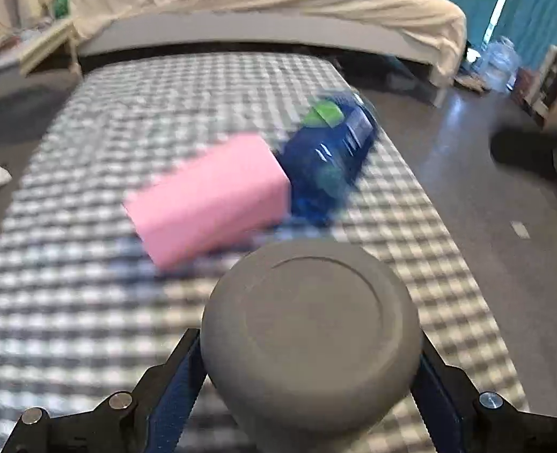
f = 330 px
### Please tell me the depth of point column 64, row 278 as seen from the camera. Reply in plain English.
Measured from the camera, point column 64, row 278 is 20.0 cm away.

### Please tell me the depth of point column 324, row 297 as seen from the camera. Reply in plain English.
Measured from the camera, point column 324, row 297 is 9.4 cm away.

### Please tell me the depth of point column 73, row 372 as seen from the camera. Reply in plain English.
Measured from the camera, point column 73, row 372 is 15.8 cm away.

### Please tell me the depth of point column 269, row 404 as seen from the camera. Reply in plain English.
Measured from the camera, point column 269, row 404 is 7.4 cm away.

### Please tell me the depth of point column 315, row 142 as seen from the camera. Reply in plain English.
Measured from the camera, point column 315, row 142 is 21.9 cm away.

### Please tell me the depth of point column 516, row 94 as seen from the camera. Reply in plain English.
Measured from the camera, point column 516, row 94 is 207.0 cm away.

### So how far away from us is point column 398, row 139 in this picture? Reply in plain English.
The camera's distance to point column 398, row 139 comes out to 130.9 cm.

